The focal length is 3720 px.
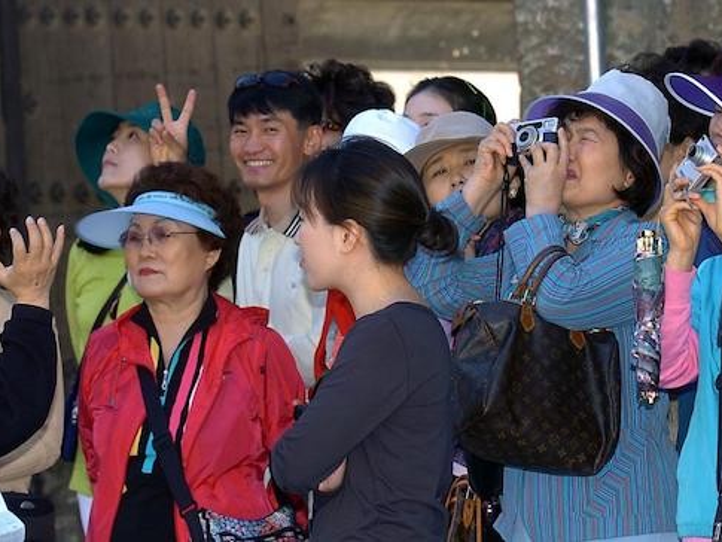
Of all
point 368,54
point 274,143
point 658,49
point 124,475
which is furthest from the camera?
point 368,54

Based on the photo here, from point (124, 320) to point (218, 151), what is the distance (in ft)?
19.5

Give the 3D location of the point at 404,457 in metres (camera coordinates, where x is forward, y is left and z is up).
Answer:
(7.93, -0.09, -0.40)

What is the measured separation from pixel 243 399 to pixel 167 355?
357 millimetres

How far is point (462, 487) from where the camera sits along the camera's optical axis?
9.62 metres

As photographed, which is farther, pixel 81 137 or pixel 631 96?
pixel 81 137

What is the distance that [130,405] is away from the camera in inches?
400

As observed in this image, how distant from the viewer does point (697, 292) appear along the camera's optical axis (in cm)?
875

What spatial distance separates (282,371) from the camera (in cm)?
1035

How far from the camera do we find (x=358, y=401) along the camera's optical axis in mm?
7778

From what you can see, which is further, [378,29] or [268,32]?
[378,29]

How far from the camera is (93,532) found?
10.1 metres

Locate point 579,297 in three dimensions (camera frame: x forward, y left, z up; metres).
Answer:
(8.83, -0.52, -0.06)

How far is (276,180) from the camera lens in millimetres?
12025

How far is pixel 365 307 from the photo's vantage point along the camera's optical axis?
8.20m

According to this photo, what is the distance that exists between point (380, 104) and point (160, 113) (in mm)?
829

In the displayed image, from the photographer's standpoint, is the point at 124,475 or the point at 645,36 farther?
the point at 645,36

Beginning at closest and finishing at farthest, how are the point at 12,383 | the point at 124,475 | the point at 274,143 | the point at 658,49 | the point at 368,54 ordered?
the point at 12,383
the point at 124,475
the point at 274,143
the point at 658,49
the point at 368,54

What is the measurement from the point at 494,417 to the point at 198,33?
7.77 meters

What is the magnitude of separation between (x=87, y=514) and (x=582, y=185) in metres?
2.67

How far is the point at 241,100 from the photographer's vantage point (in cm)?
1230

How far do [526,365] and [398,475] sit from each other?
3.56 feet

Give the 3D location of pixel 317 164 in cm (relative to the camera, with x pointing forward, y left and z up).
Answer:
(841, 10, 24)
